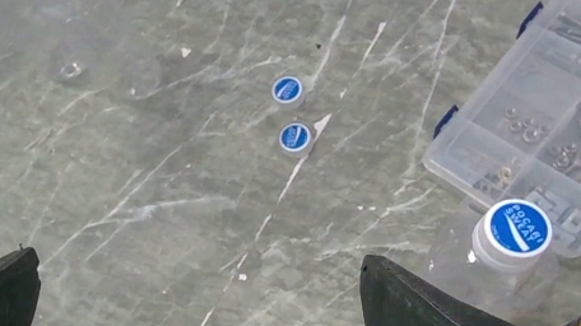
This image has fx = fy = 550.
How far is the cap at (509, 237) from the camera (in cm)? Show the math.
Physical span ≈ 3.4 cm
Edges: (488, 263), (535, 207)
Span in the image = √((535 - 488)² + (263 - 207)²) = 73 px
Depth = focal length · physical span / span in the image = 550 · 3.4 / 73 = 25.6 cm
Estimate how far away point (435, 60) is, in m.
0.520
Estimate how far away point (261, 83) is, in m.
0.567
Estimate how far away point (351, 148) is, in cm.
51.5
